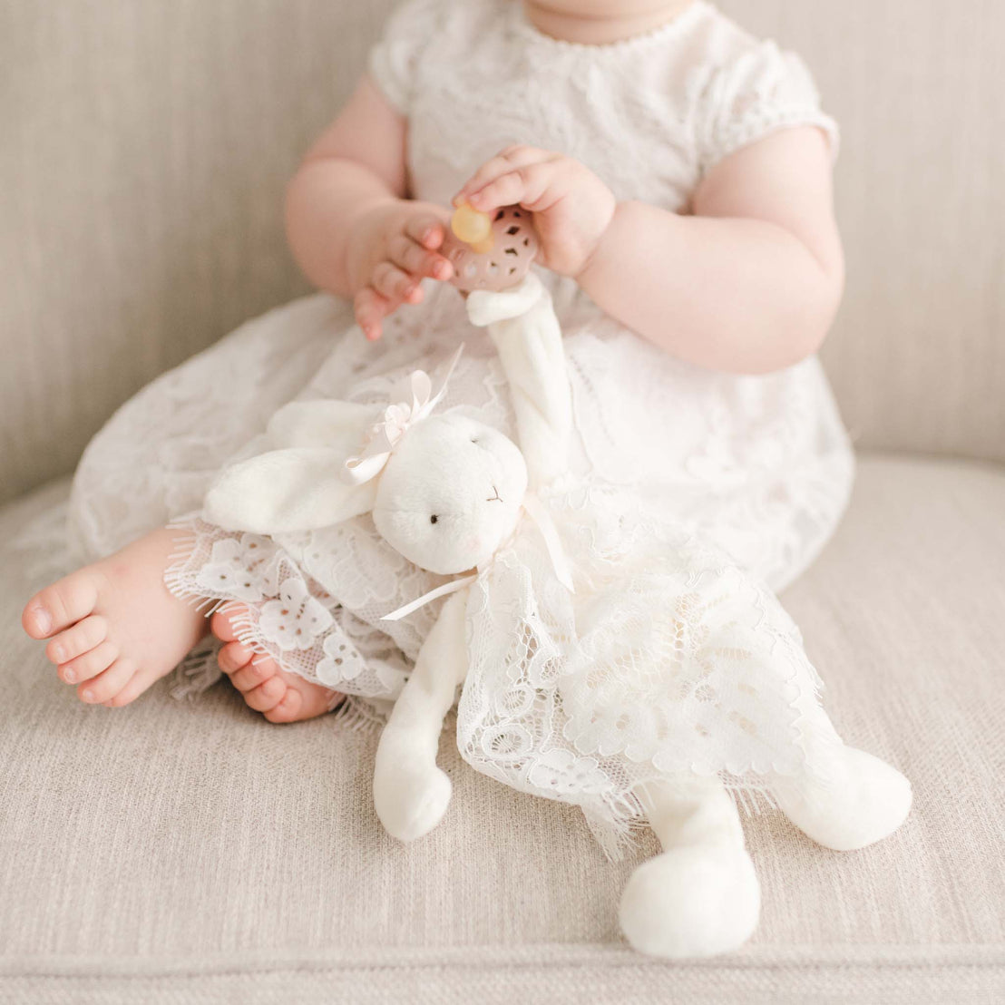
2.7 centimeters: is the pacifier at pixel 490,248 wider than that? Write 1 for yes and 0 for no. 1
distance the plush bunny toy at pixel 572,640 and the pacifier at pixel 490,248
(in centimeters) Roughly 18.7 centimeters.
